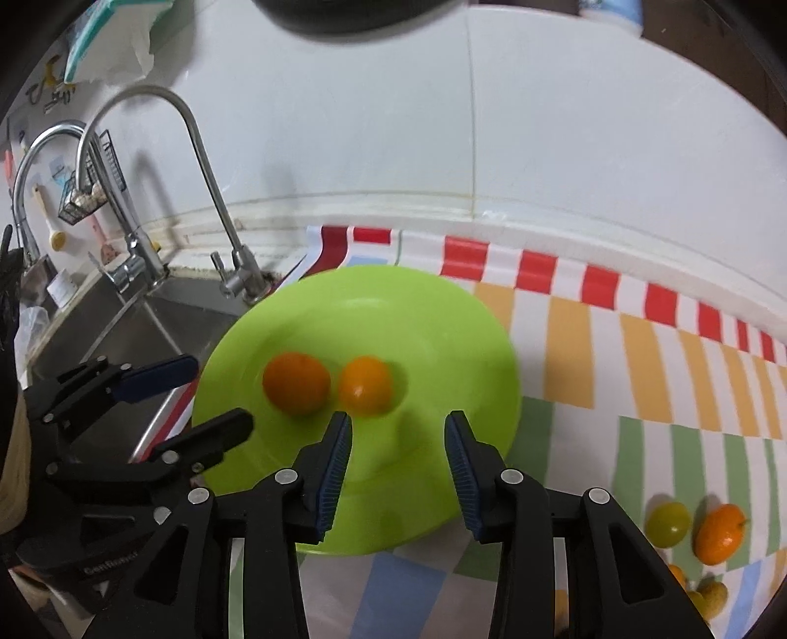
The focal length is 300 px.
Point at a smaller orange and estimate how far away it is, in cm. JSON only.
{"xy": [364, 385], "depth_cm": 16.9}
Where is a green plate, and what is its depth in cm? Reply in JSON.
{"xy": [446, 351], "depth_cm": 20.2}
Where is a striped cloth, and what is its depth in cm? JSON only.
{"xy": [654, 395], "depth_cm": 16.3}
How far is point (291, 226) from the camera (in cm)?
33.4
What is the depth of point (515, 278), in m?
0.259
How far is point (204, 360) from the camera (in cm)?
26.2
